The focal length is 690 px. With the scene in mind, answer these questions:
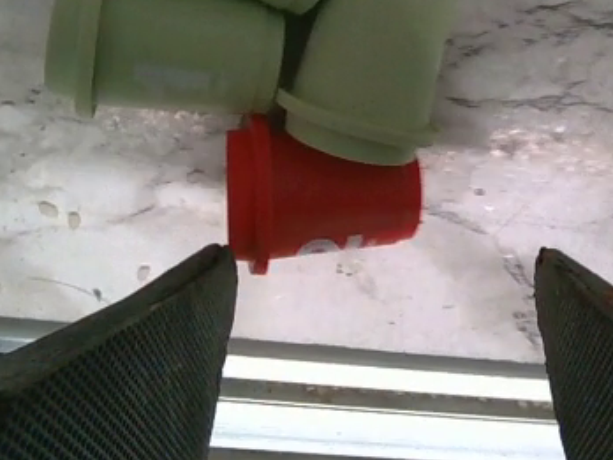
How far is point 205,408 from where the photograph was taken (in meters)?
0.13

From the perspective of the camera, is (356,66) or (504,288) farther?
(504,288)

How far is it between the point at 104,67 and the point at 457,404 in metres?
0.15

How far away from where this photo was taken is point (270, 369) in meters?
0.21

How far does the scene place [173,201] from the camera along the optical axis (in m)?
0.18

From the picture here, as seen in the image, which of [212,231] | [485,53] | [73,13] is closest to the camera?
[73,13]

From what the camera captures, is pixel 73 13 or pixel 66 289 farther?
pixel 66 289

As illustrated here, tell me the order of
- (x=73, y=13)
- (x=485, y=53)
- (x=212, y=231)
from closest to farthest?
(x=73, y=13)
(x=485, y=53)
(x=212, y=231)

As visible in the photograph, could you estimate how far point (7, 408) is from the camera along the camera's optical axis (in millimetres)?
73

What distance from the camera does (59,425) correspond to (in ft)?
0.27

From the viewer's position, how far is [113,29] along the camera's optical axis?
12.9cm

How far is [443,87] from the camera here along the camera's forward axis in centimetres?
16.5

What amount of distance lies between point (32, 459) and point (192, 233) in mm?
115

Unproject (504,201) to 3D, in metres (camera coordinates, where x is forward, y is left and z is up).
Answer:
(0.181, -0.053, 0.007)

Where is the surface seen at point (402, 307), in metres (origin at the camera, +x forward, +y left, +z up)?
(0.199, -0.028, -0.022)

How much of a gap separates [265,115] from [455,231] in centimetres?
6.6

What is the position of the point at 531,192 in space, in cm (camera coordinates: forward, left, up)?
(17.9, -6.0, 1.0)

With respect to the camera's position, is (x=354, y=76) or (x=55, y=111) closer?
(x=354, y=76)

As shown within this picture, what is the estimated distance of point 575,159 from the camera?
6.82 inches

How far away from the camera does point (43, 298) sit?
0.662 feet

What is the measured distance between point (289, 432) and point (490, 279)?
0.08 m

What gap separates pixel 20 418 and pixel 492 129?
0.426ft

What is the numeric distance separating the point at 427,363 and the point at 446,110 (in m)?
0.08
